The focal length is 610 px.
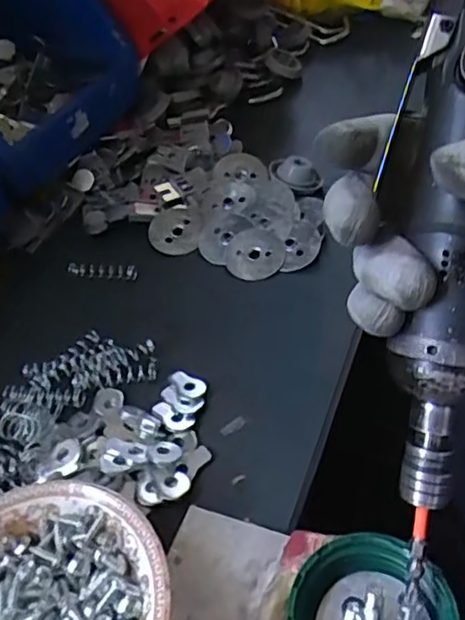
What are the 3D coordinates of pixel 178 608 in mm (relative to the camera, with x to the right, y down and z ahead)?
(-25, 141, 304)

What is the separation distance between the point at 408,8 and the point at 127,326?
1.826ft

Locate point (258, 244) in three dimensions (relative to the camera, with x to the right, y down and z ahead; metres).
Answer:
(0.020, -0.052, 0.470)

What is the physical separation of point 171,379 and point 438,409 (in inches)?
8.25

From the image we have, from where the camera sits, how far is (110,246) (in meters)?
0.49

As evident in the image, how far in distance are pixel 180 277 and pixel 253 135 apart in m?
0.22

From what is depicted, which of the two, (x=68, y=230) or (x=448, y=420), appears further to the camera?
(x=68, y=230)

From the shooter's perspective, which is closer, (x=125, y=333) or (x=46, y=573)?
(x=46, y=573)

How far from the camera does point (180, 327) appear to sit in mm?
437

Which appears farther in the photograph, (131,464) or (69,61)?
(69,61)

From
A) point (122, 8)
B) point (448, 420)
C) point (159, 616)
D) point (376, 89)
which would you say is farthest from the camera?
point (376, 89)

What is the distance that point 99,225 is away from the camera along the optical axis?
513mm

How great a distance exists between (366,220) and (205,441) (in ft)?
0.67

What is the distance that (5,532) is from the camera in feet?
1.01

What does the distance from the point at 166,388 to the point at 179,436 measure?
0.04m

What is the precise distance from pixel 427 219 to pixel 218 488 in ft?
0.67

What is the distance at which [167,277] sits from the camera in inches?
18.57

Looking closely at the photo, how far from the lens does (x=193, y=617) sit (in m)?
0.30

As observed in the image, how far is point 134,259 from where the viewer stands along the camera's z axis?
1.580 ft

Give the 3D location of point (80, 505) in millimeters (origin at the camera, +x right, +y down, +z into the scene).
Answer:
(-74, 94, 309)

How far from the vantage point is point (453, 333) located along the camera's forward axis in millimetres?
206

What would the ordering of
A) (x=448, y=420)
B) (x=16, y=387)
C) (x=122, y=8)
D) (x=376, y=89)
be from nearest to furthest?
(x=448, y=420) < (x=16, y=387) < (x=122, y=8) < (x=376, y=89)

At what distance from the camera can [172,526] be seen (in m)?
0.34
